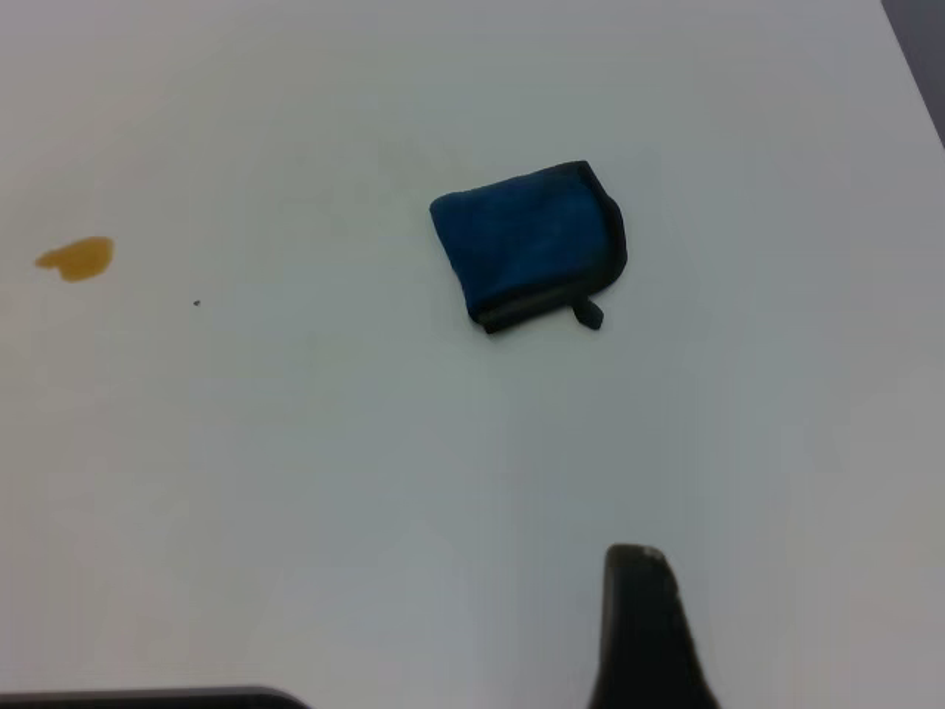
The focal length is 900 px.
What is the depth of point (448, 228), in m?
0.583
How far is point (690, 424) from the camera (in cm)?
51.8
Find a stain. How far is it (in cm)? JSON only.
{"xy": [77, 259], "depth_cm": 60.5}
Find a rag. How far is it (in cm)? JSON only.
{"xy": [530, 245], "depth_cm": 57.0}
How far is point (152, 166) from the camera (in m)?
0.647
